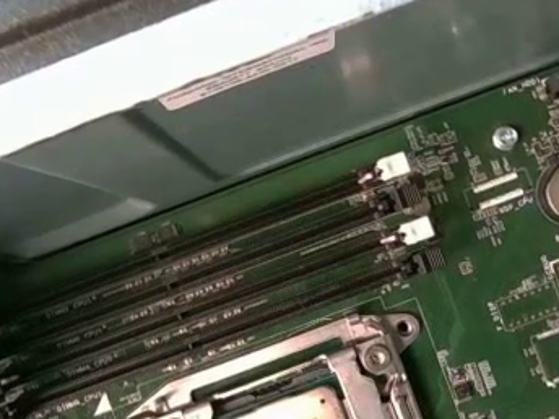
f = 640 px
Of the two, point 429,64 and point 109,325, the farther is point 109,325.
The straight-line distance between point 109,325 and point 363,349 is 8.3 cm.
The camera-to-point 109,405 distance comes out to 21.0 cm.
